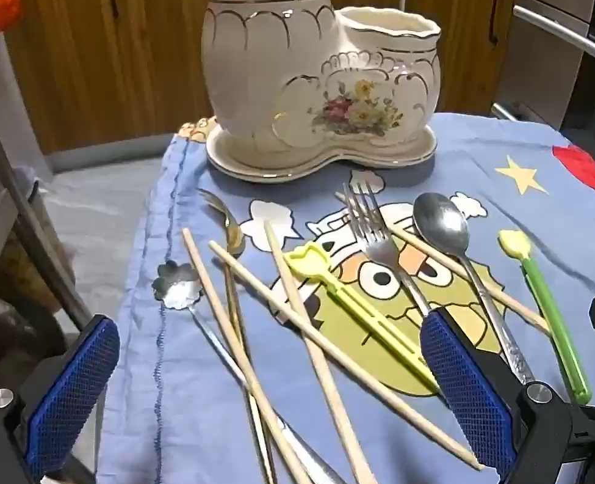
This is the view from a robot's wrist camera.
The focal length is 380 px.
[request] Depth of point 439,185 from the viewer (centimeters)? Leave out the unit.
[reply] 28.7
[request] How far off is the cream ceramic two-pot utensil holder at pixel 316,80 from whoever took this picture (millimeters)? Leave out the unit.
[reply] 211
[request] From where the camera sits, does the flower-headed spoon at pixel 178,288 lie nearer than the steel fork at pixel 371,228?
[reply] yes
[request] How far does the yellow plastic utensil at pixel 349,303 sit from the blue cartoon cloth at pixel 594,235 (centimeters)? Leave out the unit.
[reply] 23.2
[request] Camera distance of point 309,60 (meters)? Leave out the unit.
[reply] 0.202
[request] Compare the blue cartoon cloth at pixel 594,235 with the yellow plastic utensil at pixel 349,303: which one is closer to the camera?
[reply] yellow plastic utensil
